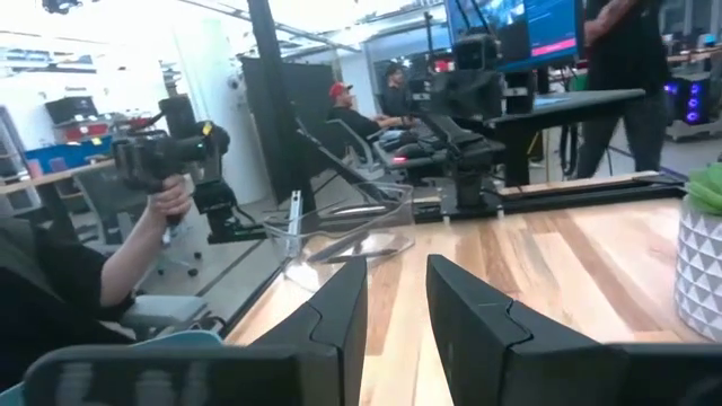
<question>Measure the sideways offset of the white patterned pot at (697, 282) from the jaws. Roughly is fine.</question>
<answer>Right: 311 millimeters.</answer>
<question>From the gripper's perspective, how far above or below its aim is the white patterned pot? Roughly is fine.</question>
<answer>Down: 138 millimeters.</answer>
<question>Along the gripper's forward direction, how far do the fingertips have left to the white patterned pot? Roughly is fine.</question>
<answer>205 millimeters.</answer>
